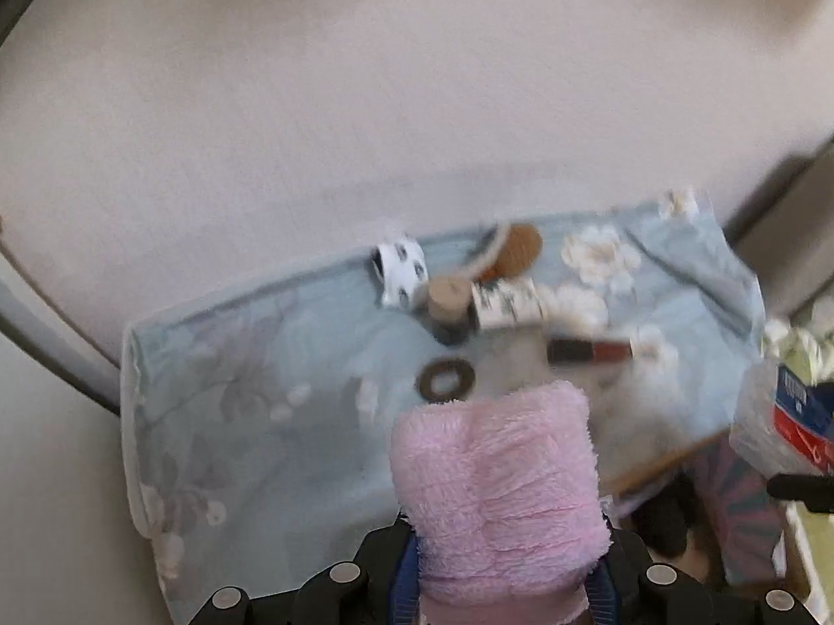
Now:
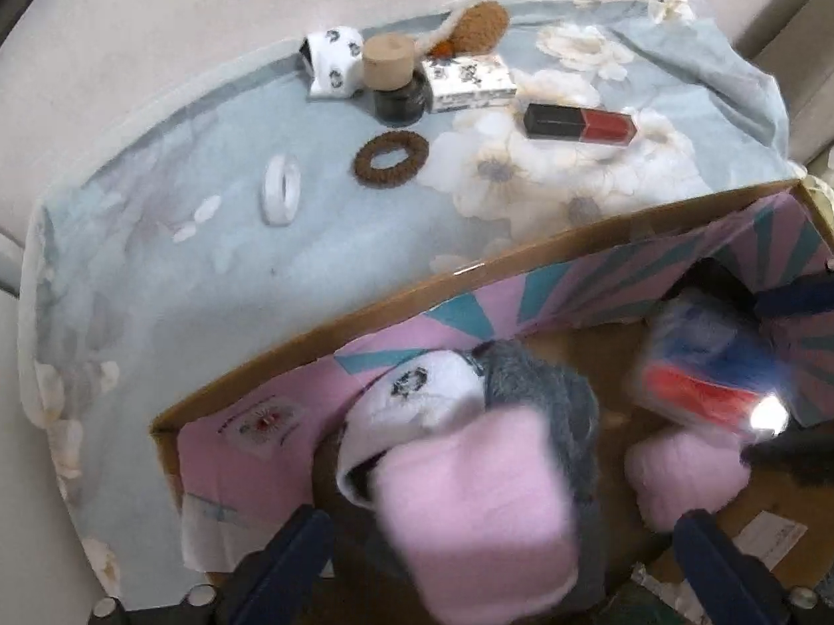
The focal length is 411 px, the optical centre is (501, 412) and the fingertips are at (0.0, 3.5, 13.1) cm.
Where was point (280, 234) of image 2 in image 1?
[365, 434]
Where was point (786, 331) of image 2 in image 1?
[725, 521]
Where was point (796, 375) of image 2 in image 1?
[730, 550]
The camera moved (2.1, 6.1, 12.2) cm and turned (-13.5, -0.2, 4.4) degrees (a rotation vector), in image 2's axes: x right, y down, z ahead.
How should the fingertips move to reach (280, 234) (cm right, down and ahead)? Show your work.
Same point in image 1: (365, 434)
Lens distortion: too large to triangulate
Depth by eye ≈ 21.6 cm
Right of the camera ≈ -14.0 cm
Down from the camera ≈ -11.4 cm
Offset = (right, down, depth) - fingertips = (-14.0, -11.4, 21.6) - (0.0, 3.5, 13.1) = (-14.0, -14.9, 8.5) cm
Between the fingers? no
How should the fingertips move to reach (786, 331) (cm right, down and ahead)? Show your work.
Same point in image 1: (725, 521)
Lens distortion: too large to triangulate
Depth by eye ≈ 23.8 cm
Right of the camera ≈ 20.4 cm
Down from the camera ≈ -5.9 cm
Offset = (right, down, depth) - fingertips = (20.4, -5.9, 23.8) - (0.0, 3.5, 13.1) = (20.4, -9.4, 10.7) cm
Between the fingers? no
